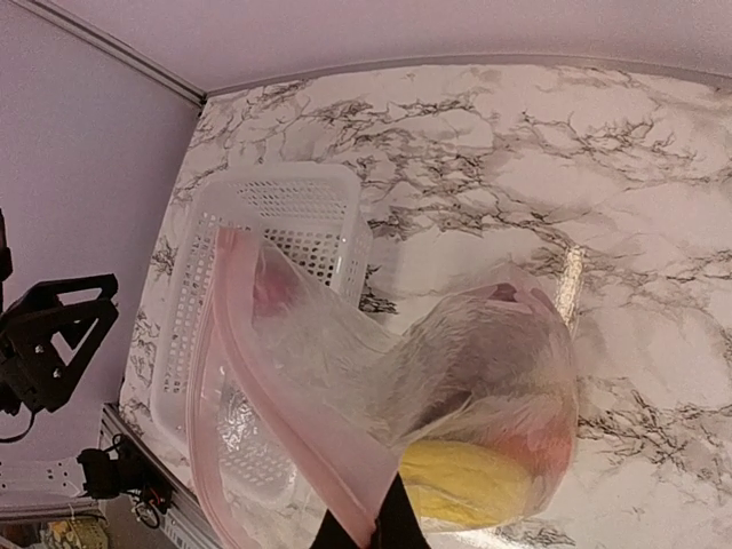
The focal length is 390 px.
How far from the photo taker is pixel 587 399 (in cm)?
30.2

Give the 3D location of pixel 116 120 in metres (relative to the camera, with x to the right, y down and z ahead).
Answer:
(-0.493, -0.309, 0.667)

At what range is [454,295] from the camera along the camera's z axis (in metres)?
0.39

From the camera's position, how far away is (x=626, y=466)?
0.877ft

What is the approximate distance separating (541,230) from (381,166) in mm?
209

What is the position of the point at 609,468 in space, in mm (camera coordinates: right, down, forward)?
(229, 178, 276)

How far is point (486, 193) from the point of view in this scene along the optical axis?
0.40 metres

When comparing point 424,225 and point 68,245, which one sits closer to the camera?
point 424,225

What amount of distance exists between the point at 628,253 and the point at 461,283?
0.17 m

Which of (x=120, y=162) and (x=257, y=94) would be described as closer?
(x=257, y=94)

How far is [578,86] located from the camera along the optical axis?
0.36m

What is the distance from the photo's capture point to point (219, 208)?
1.668 ft

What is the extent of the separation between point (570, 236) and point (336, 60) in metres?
0.43

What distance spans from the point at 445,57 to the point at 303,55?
0.782 ft

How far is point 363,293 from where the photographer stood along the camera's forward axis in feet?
1.47

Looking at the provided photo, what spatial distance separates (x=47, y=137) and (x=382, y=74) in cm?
62.2

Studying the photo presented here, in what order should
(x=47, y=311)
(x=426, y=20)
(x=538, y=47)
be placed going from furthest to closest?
(x=426, y=20)
(x=538, y=47)
(x=47, y=311)

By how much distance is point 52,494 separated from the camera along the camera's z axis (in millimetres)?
629

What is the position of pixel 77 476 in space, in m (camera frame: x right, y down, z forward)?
(-0.458, 0.336, 0.473)

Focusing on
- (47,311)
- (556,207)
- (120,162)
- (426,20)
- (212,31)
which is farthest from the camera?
(120,162)

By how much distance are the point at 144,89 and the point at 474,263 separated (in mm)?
753

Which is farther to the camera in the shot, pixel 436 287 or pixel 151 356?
pixel 151 356

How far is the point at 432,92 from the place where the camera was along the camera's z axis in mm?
456
